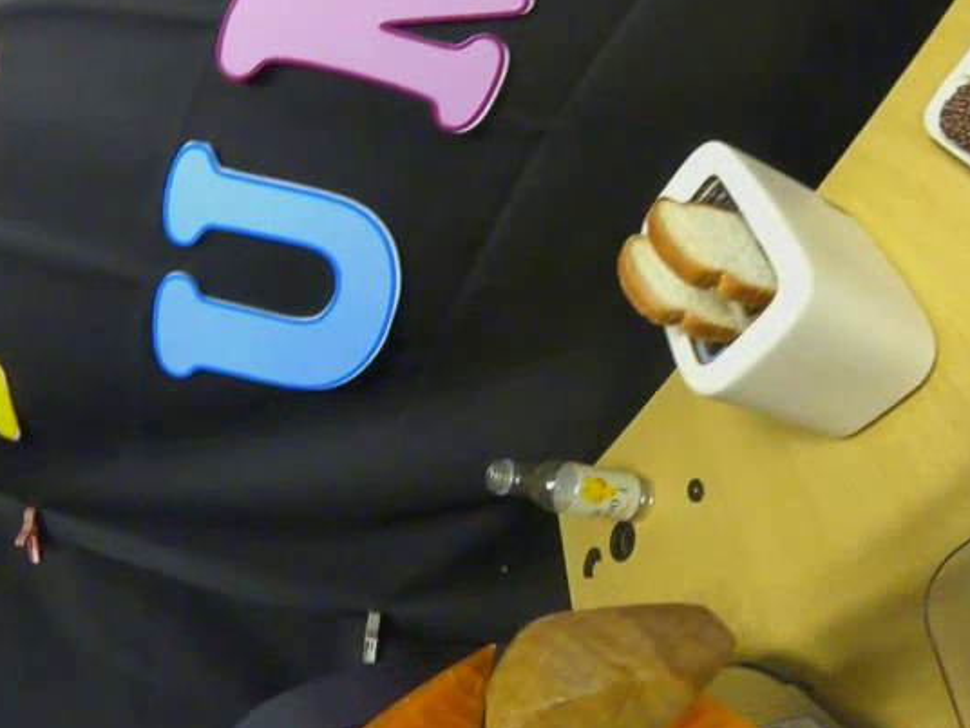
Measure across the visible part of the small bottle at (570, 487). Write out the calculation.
Physical size ≈ 19.5 cm
Edges: (485, 476), (650, 499)
Size in the image = √((650 - 485)² + (499 - 476)²) = 167 px
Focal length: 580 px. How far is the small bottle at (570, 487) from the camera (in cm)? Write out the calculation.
Depth = focal length × physical size / size in the image = 580 × 19.5 / 167 = 67.7 cm
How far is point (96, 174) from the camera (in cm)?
50.8
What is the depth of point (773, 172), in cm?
40.7
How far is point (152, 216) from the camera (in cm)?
55.7
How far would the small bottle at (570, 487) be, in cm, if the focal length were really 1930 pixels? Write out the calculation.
Depth = focal length × physical size / size in the image = 1930 × 19.5 / 167 = 225.4 cm
